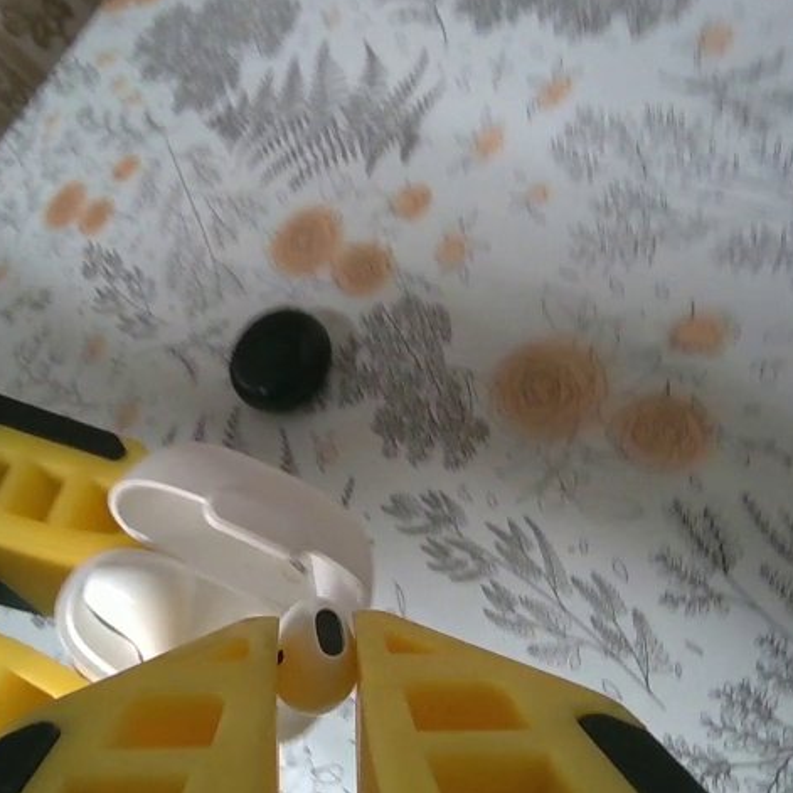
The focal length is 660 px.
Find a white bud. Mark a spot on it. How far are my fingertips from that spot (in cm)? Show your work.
Where the fingertips would meet: pixel (316, 645), depth ≈ 9.3 cm
White bud: pixel (319, 642), depth ≈ 8.6 cm
Ahead = object depth - fingertip depth = 8.6 - 9.3 = -0.7 cm
Right of the fingertips ≈ 0.0 cm
Down from the fingertips ≈ -0.3 cm
Straight-line distance = √(ahead² + right² + down²) = √((-0.7)² + 0.0² + (-0.3)²) = 0.8 cm
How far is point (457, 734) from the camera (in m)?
0.061
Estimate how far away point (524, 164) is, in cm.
28.9
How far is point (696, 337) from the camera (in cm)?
22.7
